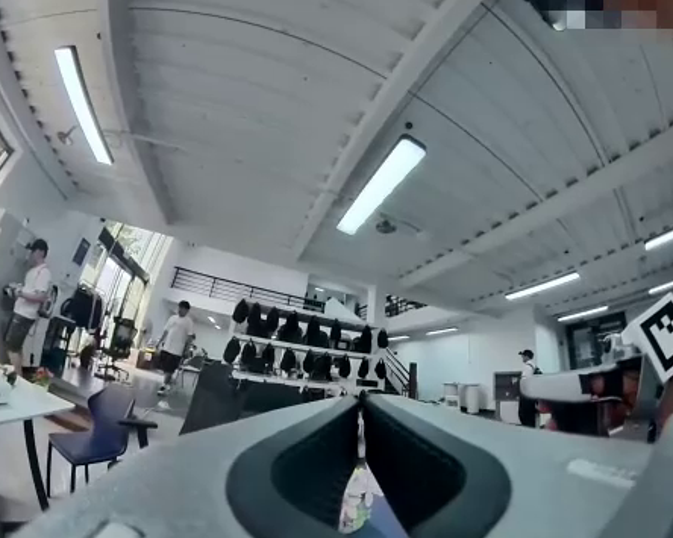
[INFO] depth of the point at (246, 378) (metres): 2.25
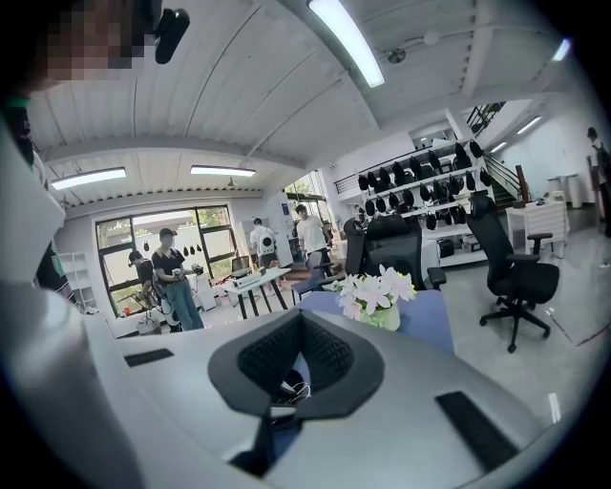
[INFO] depth of the point at (249, 202) (metres): 4.31
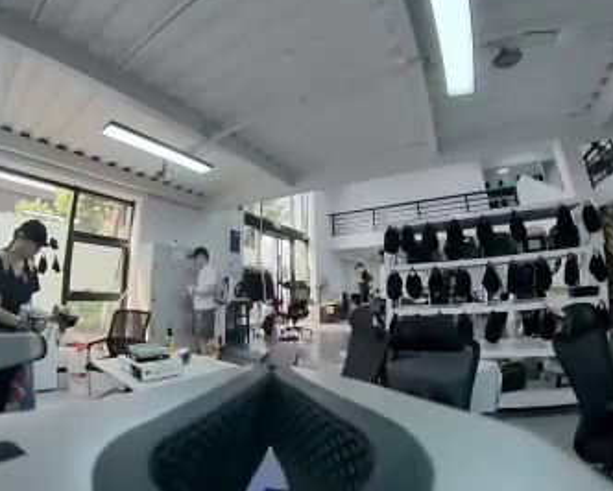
[INFO] depth of the point at (100, 303) (metres): 3.40
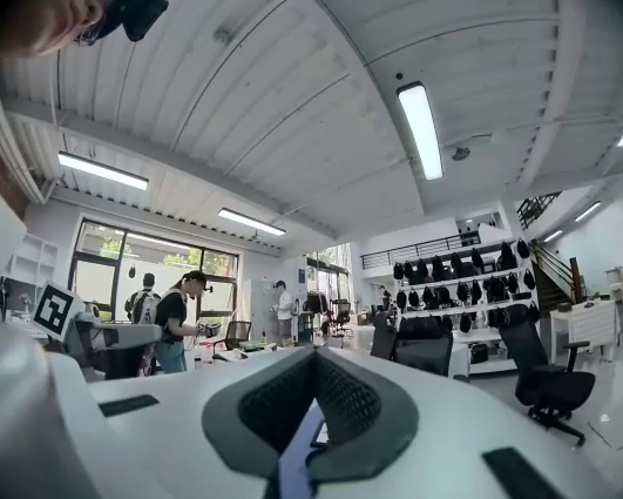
[INFO] depth of the point at (438, 120) (metres): 1.36
